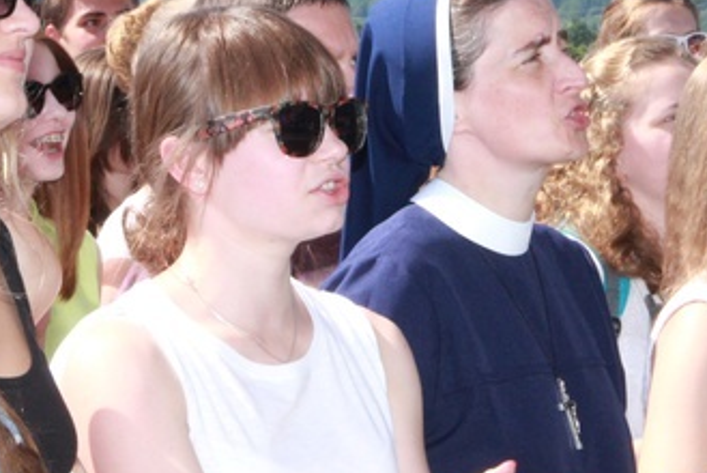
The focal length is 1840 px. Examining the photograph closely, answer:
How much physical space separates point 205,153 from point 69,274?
6.33ft

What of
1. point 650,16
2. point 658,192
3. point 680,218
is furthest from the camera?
point 650,16

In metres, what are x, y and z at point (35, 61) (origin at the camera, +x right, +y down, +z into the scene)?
(-0.96, -0.53, 5.54)

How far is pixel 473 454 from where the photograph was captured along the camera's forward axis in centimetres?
356

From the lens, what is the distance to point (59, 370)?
3265 mm

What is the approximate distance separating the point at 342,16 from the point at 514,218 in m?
1.73

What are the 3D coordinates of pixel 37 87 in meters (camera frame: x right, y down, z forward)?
(-0.93, -0.44, 5.42)

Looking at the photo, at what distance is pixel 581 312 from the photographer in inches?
150

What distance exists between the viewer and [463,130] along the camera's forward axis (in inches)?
151

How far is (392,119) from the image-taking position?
3.91 meters

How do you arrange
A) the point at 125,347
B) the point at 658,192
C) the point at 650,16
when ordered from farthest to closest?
the point at 650,16, the point at 658,192, the point at 125,347

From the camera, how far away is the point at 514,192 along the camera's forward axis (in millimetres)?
3807

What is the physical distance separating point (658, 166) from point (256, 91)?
2.26m

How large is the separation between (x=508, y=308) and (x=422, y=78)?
544 mm

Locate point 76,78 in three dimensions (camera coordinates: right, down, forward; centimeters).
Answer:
(-84, -48, 556)

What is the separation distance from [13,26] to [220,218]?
0.64 metres

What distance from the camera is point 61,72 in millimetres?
5546

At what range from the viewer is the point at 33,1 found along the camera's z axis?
12.5ft

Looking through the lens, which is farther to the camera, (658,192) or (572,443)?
(658,192)

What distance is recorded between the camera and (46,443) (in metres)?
3.18

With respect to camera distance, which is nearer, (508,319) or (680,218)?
(508,319)

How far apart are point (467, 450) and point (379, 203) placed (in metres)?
0.67
